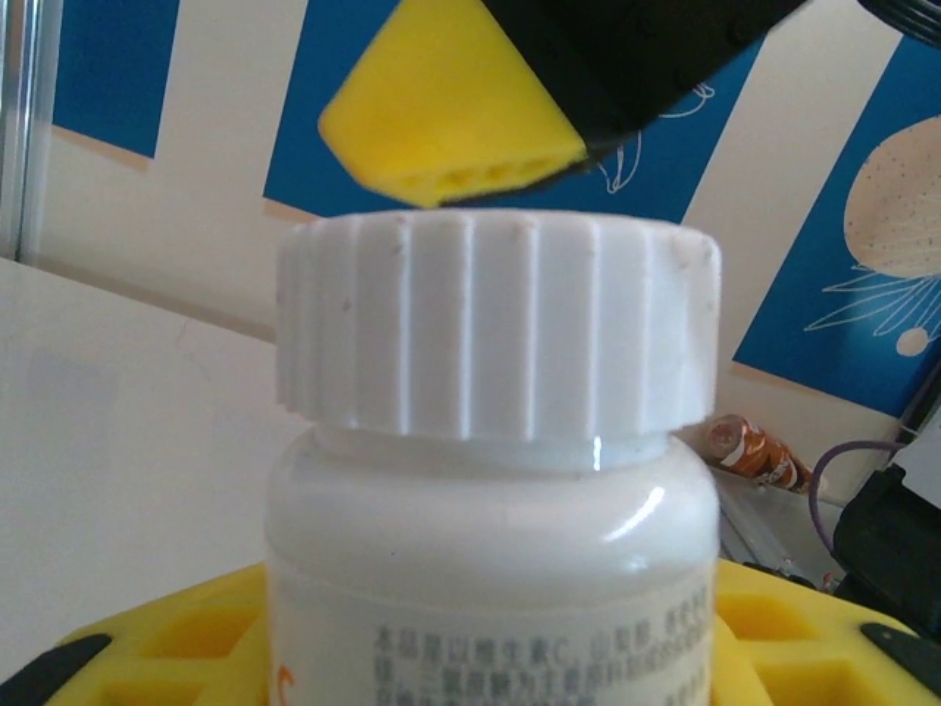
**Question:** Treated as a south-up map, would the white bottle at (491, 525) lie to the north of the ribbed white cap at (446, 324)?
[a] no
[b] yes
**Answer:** [b] yes

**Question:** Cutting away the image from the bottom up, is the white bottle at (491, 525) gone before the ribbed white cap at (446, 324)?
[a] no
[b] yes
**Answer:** [b] yes

